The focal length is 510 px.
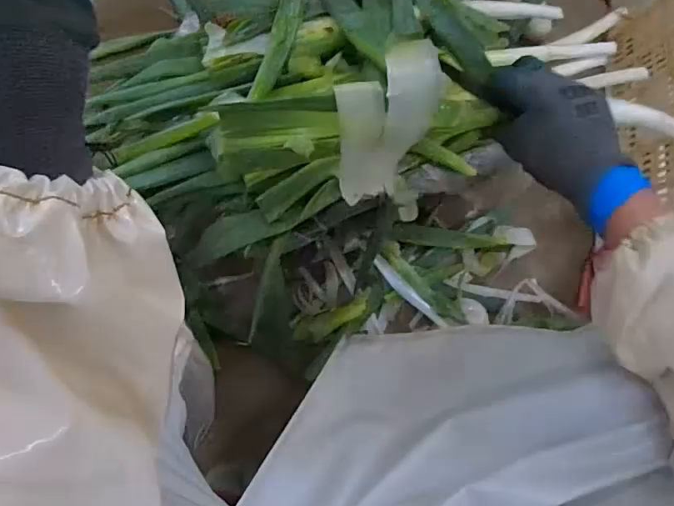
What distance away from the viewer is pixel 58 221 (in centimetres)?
13.5

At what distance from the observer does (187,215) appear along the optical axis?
54.0cm

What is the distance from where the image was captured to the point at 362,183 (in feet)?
1.564

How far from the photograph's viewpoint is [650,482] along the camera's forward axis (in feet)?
1.009

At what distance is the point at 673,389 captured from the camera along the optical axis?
0.272 meters

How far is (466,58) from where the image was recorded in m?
0.536

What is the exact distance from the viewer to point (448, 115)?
399 mm

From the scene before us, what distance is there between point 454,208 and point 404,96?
1.426ft

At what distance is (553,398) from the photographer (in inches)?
14.57

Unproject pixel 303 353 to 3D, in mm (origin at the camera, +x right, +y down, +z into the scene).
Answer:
(-48, 145, 730)

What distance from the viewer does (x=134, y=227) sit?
6.92 inches

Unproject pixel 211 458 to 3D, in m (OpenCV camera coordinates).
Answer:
(-0.179, 0.293, 0.674)

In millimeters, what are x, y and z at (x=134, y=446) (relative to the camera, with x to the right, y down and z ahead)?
(-90, 85, 203)
